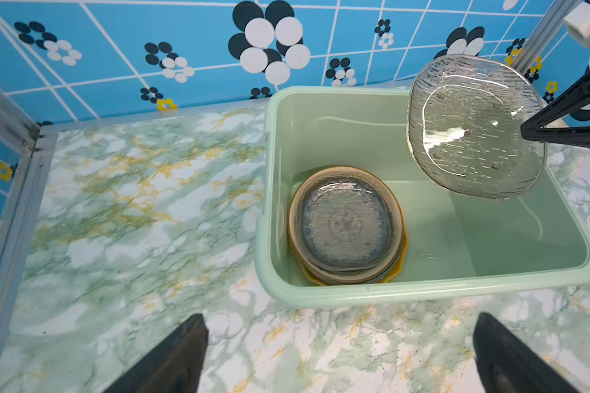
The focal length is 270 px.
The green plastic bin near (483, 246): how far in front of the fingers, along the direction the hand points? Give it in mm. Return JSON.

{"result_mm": 287}

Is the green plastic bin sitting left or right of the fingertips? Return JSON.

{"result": "right"}

